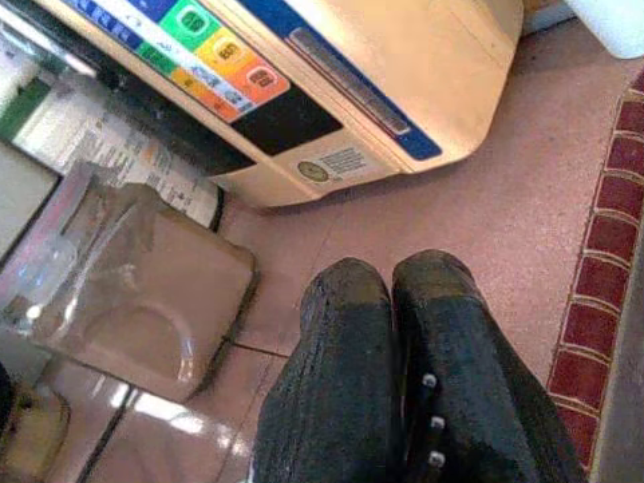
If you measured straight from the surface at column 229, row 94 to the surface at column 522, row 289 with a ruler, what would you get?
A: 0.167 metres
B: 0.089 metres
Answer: A
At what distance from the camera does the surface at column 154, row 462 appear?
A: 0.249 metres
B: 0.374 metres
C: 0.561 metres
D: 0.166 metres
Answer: B
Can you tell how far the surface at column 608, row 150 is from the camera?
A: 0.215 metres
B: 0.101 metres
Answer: A
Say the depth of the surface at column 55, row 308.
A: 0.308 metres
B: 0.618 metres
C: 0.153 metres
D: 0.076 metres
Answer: A
